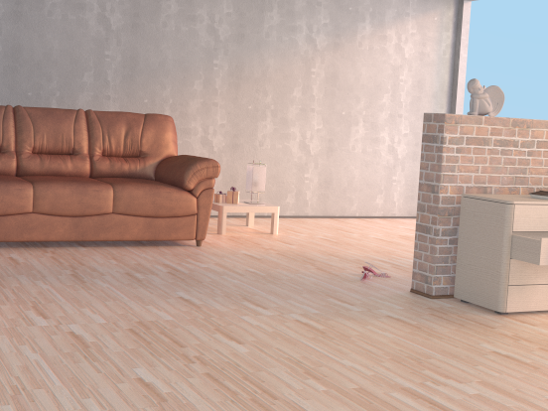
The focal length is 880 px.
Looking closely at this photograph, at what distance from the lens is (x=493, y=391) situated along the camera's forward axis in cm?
336

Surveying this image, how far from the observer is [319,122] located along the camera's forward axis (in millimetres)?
8809

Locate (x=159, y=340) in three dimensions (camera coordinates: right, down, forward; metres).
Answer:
(-0.49, 0.58, 3.78)

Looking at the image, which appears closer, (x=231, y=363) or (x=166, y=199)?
(x=231, y=363)

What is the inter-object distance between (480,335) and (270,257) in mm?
2197

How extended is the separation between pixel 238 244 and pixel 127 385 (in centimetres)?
363

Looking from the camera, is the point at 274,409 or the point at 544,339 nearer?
the point at 274,409

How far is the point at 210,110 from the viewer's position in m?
8.27

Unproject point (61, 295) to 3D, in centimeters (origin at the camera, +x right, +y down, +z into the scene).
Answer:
(-110, 47, 453)

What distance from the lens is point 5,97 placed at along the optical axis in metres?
7.40

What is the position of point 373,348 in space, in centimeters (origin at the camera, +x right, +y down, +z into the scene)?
(43, 62, 387)

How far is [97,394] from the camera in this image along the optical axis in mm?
3008

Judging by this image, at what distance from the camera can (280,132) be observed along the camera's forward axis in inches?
340

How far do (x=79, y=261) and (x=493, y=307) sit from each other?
2535mm

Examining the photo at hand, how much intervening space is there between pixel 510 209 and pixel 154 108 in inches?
164

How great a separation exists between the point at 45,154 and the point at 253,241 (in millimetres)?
1746

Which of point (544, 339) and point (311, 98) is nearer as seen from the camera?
point (544, 339)

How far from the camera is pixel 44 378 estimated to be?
3.14m

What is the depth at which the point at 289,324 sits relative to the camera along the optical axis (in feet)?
13.9

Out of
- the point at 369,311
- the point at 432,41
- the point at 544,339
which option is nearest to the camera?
the point at 544,339

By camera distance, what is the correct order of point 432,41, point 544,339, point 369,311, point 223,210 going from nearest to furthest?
point 544,339 → point 369,311 → point 223,210 → point 432,41

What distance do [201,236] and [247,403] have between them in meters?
3.51

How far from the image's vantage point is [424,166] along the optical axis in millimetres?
5156
